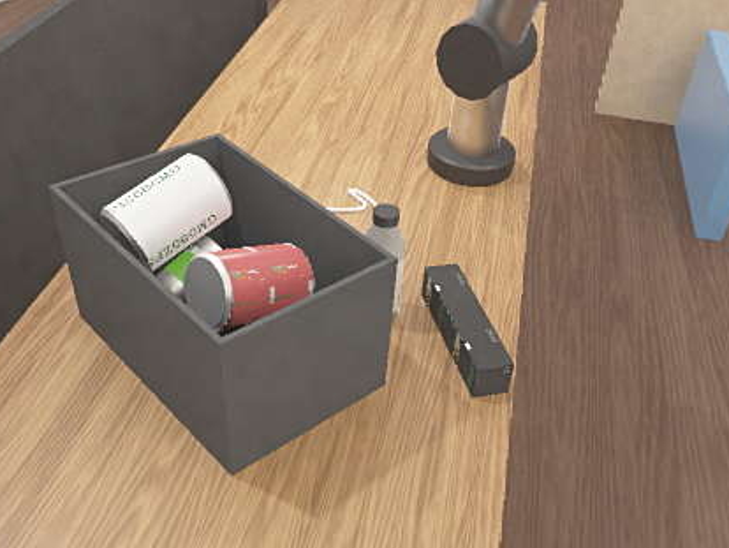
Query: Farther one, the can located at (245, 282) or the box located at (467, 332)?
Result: the box
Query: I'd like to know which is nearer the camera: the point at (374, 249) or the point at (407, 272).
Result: the point at (374, 249)
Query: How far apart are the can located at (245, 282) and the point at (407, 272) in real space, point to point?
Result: about 32.9 centimeters
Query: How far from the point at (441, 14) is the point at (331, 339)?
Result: about 120.8 centimeters
